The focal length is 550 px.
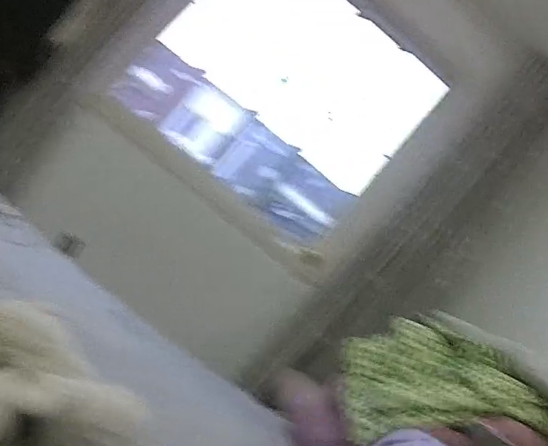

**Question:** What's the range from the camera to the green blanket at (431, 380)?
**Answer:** 3.9 feet

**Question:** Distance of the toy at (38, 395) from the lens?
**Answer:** 1.7 feet

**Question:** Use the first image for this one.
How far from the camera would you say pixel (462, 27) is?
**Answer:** 8.9 feet

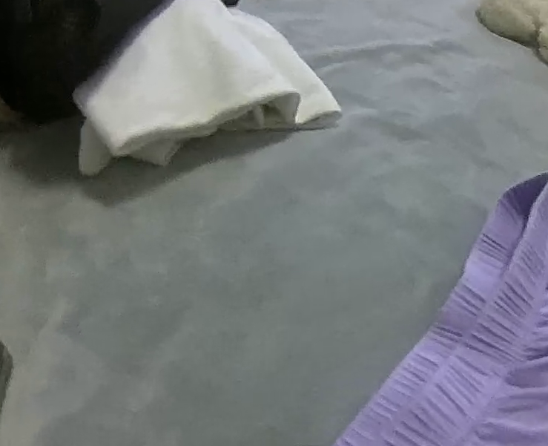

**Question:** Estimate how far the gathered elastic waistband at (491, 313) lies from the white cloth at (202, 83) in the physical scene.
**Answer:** 0.6 feet

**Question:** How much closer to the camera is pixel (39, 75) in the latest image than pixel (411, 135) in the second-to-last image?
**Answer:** 8.5 feet

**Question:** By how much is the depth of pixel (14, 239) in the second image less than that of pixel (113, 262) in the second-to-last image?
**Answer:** 7.6 feet

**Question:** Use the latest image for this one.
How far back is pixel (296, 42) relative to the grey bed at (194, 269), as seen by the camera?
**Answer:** 0.6 feet

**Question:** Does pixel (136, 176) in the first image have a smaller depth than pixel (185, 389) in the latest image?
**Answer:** no

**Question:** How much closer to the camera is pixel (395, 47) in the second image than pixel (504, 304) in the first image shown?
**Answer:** 6.0 feet

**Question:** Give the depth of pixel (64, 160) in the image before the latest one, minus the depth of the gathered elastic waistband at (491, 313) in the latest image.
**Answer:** 7.6 feet

